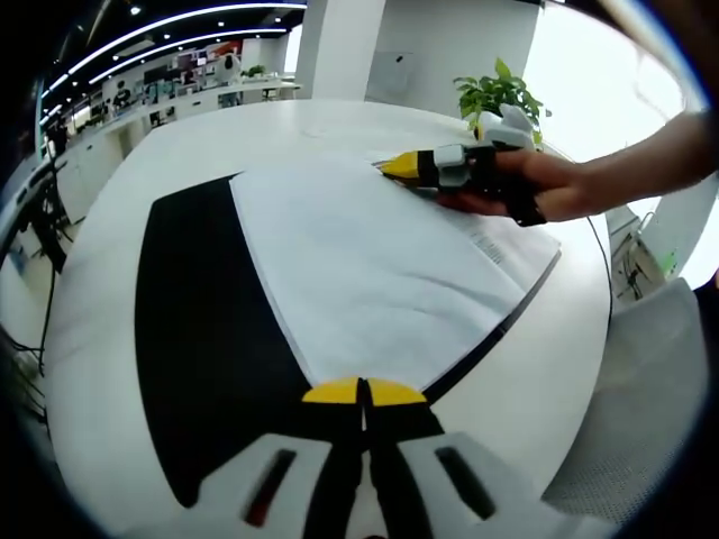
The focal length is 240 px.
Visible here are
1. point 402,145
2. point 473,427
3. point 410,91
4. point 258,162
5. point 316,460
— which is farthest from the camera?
point 410,91

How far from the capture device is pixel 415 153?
233mm

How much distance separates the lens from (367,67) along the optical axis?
2.116 meters

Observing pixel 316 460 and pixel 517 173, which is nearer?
pixel 316 460

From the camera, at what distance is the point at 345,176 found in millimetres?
272

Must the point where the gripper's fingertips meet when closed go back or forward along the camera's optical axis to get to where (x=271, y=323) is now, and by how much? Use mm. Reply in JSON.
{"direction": "forward", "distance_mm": 21}

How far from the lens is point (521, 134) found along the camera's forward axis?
0.595 feet

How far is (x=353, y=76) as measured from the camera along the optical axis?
2137mm

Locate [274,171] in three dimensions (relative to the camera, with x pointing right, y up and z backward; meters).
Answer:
(-0.111, 0.125, -0.269)

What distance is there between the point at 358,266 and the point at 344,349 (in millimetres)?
67

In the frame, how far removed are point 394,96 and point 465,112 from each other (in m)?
2.564

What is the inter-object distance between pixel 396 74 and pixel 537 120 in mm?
2762

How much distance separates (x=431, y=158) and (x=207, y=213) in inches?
9.42

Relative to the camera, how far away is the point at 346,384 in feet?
0.318

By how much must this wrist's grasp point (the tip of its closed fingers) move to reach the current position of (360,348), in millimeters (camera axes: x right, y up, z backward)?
(-5, 12, -18)

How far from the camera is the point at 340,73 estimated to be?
2.032 meters

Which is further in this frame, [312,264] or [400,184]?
[400,184]

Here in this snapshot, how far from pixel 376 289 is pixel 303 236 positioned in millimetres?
77

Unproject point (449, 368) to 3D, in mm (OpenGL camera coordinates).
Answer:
(55, -63, -132)

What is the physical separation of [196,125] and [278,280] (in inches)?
26.87

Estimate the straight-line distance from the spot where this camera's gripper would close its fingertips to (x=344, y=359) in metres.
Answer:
0.019

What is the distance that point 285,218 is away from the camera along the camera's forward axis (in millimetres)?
206

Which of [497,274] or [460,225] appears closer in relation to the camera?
[497,274]

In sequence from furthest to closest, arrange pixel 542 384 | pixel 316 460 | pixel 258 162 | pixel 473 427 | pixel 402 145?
1. pixel 402 145
2. pixel 258 162
3. pixel 542 384
4. pixel 473 427
5. pixel 316 460

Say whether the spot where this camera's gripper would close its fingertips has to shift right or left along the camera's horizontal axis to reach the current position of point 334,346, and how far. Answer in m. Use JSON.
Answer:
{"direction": "left", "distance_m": 0.020}

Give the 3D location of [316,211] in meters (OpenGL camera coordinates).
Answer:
(-0.043, 0.055, -0.218)

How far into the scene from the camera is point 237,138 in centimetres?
36.6
